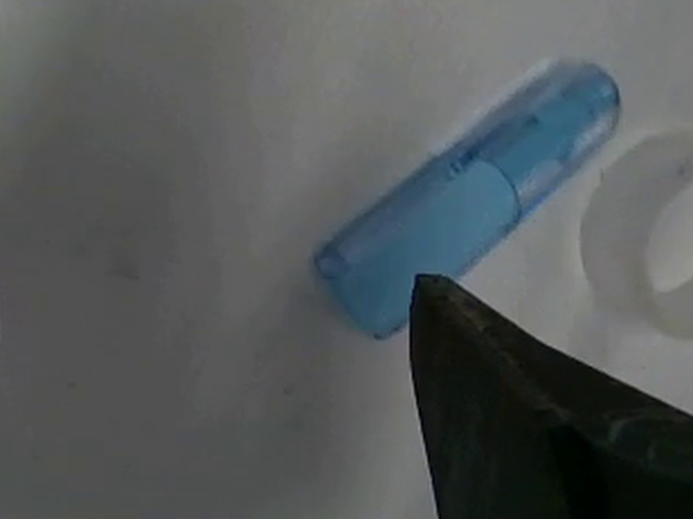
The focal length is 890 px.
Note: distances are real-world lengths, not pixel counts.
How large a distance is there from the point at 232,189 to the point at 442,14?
6.4 cm

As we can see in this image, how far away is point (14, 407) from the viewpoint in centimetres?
20.3

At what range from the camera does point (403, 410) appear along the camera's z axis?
0.242 meters

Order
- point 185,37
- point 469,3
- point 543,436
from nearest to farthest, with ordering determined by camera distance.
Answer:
point 543,436
point 185,37
point 469,3

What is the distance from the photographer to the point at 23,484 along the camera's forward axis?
0.210m

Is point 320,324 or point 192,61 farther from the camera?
point 320,324

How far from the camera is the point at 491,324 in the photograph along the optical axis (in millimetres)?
120

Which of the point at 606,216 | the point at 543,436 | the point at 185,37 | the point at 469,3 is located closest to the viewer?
the point at 543,436

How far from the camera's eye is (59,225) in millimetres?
193

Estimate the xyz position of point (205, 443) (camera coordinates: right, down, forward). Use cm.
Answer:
(-3.6, 4.6, 22.4)

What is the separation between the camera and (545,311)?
0.247 meters

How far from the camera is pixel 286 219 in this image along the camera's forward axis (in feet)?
0.695

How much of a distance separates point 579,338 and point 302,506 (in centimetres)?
8.8

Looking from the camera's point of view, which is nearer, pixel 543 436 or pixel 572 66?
pixel 543 436

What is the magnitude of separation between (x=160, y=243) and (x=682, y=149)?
140 millimetres

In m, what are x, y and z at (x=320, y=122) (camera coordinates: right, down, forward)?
(-0.006, -0.032, 0.207)

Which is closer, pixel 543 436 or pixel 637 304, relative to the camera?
pixel 543 436

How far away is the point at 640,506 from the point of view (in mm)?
69

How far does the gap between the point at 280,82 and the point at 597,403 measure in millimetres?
126

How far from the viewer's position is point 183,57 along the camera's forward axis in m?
0.191

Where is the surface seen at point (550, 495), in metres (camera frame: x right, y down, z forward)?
(0.019, 0.022, 0.087)

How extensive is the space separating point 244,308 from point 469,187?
6.1 cm

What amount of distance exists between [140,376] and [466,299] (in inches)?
4.22
